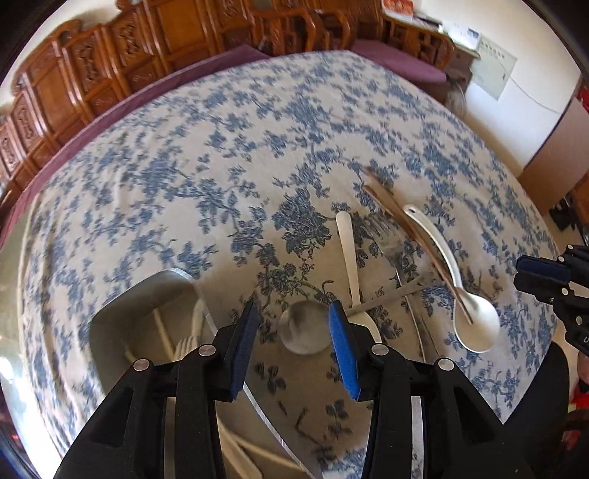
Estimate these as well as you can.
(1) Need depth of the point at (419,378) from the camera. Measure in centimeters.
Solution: Around 5.9 cm
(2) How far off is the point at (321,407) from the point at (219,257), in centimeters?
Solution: Around 16.1 cm
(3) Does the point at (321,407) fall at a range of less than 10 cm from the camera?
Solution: No
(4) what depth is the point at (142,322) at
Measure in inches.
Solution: Around 6.9 in
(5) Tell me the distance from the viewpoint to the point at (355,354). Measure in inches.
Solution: Around 2.9 in
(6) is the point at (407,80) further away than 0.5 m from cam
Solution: Yes
